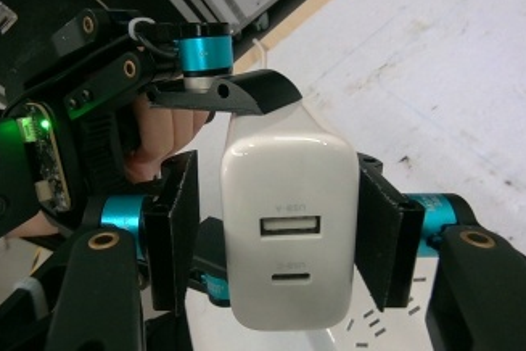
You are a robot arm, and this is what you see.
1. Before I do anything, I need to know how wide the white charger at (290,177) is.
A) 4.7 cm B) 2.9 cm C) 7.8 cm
B) 2.9 cm
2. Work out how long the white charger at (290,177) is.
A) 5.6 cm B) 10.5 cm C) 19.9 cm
A) 5.6 cm
